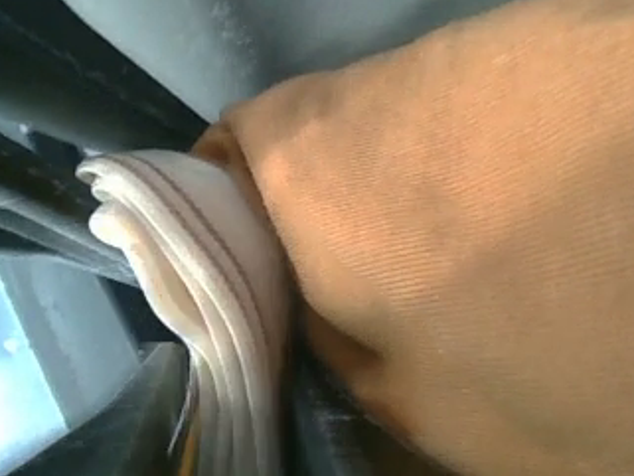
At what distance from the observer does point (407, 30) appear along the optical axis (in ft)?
0.35

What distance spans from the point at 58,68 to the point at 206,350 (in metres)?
0.05

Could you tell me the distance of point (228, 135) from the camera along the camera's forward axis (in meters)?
0.12

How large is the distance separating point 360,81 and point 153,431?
53 millimetres

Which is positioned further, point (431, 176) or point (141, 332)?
point (141, 332)

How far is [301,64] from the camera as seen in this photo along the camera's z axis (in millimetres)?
128

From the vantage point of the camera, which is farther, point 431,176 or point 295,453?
point 295,453

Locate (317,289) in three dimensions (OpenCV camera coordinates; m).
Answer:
(0.000, 0.007, 0.107)

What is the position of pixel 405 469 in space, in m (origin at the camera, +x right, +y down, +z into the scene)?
(0.010, 0.026, 0.088)

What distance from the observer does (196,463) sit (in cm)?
11.8

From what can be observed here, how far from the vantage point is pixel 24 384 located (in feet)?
1.28

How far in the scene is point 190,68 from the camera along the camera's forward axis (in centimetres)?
15.7

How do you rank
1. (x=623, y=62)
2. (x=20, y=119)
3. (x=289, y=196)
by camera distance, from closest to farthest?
(x=623, y=62)
(x=289, y=196)
(x=20, y=119)

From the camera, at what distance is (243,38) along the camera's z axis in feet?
0.45

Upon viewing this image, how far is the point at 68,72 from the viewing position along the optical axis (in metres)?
0.11

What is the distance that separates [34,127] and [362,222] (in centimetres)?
6.9

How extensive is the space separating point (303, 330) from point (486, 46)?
0.05 meters

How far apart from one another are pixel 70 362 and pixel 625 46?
0.870 ft

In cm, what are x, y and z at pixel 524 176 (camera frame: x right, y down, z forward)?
(2.1, -0.6, 8.1)

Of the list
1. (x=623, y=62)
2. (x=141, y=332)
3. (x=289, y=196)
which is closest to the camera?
(x=623, y=62)

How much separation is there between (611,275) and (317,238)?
0.04 m

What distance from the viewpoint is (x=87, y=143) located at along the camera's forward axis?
131 millimetres

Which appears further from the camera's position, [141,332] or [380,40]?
[141,332]
